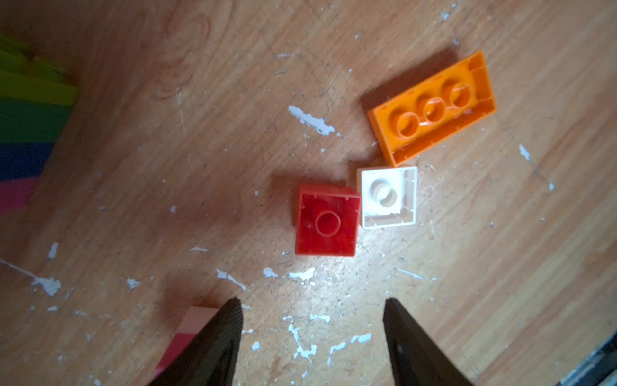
**Question:** how far is the orange brick at (x=433, y=106) in front of gripper along the direction its pointing
(in inches)
**Answer:** ~2.5 inches.

**Question:** How much approach distance remains between the fingertips and the red brick at (x=326, y=221), in inches?
**Answer:** ~1.2 inches.

**Question:** Forward distance along the approach axis, fingertips to the white brick at (x=388, y=197), in inches?
**Answer:** ~1.9 inches.

**Question:** how much left or right till im lined up with the orange brick at (x=433, y=106)
(in inches)
**Answer:** 2.7 inches to the right.

**Question:** Homework: given the wrist camera view, must the robot's hand move up or down to point directly at the pink brick at (x=196, y=320)?
**Answer:** Down.

**Question:** Does the end effector need a leftward or rightward shift to align with the pink brick at (x=196, y=320)?
**Answer:** Left.

**Question:** Please say if the white brick at (x=388, y=197) is on the left or right of the tool.
**Answer:** Right.

